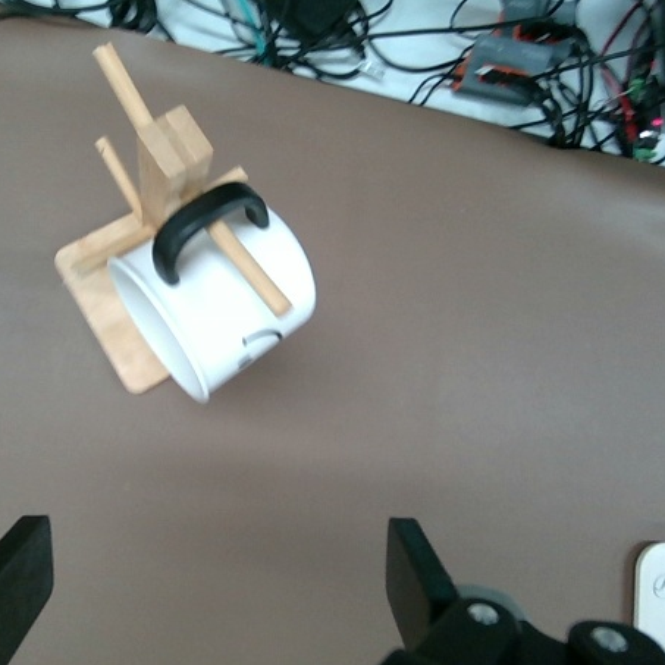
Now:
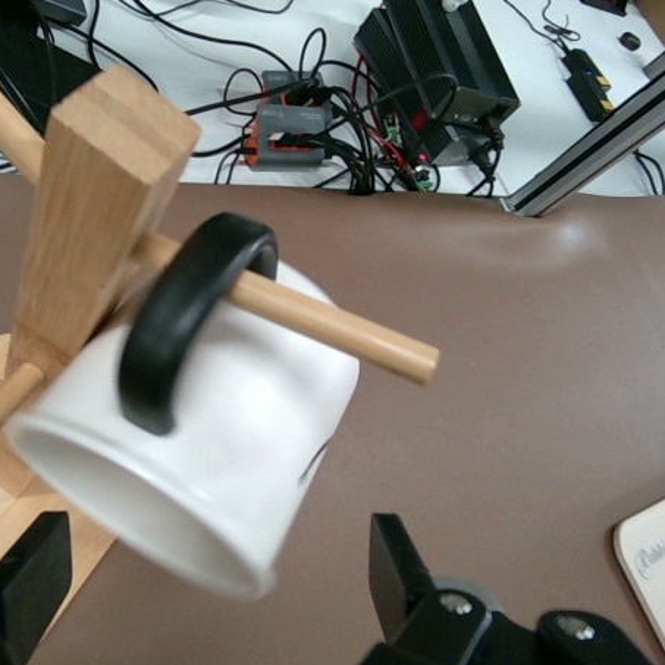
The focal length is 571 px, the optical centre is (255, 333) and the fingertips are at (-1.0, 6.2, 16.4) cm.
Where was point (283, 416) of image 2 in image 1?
[235, 299]
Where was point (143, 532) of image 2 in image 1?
[153, 338]
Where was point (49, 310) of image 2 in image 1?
[150, 206]
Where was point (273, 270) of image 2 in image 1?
[265, 220]
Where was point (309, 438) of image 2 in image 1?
[250, 318]
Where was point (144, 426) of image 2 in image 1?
[162, 277]
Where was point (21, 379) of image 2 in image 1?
[145, 231]
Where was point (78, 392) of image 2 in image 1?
[143, 256]
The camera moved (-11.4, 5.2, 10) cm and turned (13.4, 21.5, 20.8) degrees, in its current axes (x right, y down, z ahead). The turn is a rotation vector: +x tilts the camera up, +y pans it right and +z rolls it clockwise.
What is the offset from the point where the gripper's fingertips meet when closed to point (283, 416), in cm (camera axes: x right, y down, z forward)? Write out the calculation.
In image 1: (235, 299)
Lens distortion: small
Corrected for the turn = (235, 299) rotated by (-13.4, -21.5, -20.8) degrees = (22, 488)
Disparity in x = 22 - 283 = -261 px
Pixels from centre = 22 - 255 = -233 px
Depth = (focal length × move right - pixels from centre × move ahead) / disparity = (571 × (-11.4) - (-233) × 10) / (-261) = (-6509.4 - (-2330)) / (-261) = -4179.4 / (-261) = 16.0 cm
Right of the camera = (x - centre x) × depth / focal length = (283 - 255) × 16.0 / 571 = 0.8 cm
Down from the camera = (y - centre y) × depth / focal length = (416 - 333) × 16.0 / 571 = 2.3 cm
From the fingertips = (right, down, depth) - fingertips = (0.8, 2.3, 16.0) - (-1.0, 6.2, 16.4) = (1.8, -3.9, -0.4) cm
Would the fingertips close on that exact spot? no
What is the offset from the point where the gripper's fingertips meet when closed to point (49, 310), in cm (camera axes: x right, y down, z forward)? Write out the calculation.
In image 1: (150, 206)
Lens distortion: small
Corrected for the turn = (150, 206) rotated by (-13.4, -21.5, -20.8) degrees = (-114, 426)
Disparity in x = -114 - 49 = -163 px
Pixels from centre = -114 - 255 = -369 px
Depth = (focal length × move right - pixels from centre × move ahead) / disparity = (571 × (-11.4) - (-369) × 10) / (-163) = (-6509.4 - (-3690)) / (-163) = -2819.4 / (-163) = 17.3 cm
Right of the camera = (x - centre x) × depth / focal length = (49 - 255) × 17.3 / 571 = -6.2 cm
Down from the camera = (y - centre y) × depth / focal length = (310 - 333) × 17.3 / 571 = -0.7 cm
From the fingertips = (right, down, depth) - fingertips = (-6.2, -0.7, 17.3) - (-1.0, 6.2, 16.4) = (-5.2, -6.9, 0.9) cm
Would the fingertips close on that exact spot? no
